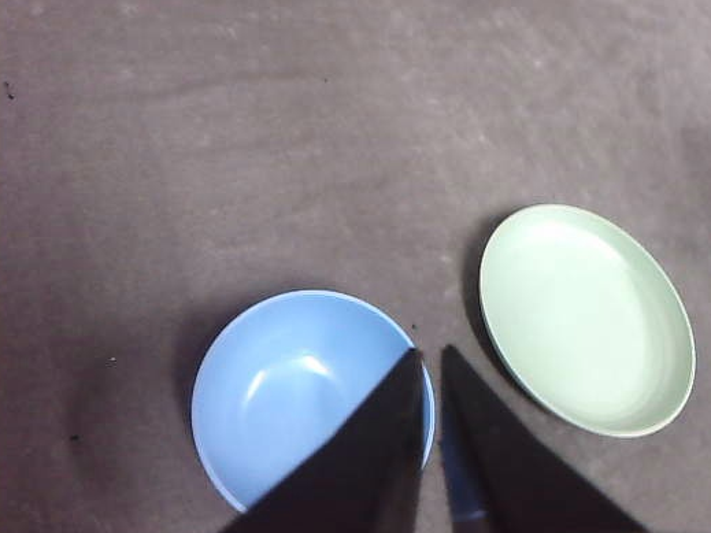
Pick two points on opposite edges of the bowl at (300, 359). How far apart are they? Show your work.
True span ≈ 12.7 cm
Edges: (200, 459), (359, 300)
Span in the image = √((359 - 200)² + (459 - 300)²) = 225 px
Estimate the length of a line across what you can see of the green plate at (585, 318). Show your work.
True span ≈ 19.9 cm
Edges: (495, 230), (678, 412)
Span in the image = √((678 - 495)² + (412 - 230)²) = 258 px
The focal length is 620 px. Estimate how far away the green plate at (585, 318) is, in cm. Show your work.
Depth = focal length · true span / span in the image = 620 · 19.9 / 258 = 47.8 cm
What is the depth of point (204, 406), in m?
0.34
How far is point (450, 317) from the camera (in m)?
0.48
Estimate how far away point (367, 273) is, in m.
0.47
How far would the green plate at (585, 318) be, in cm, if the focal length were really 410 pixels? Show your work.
Depth = focal length · true span / span in the image = 410 · 19.9 / 258 = 31.6 cm
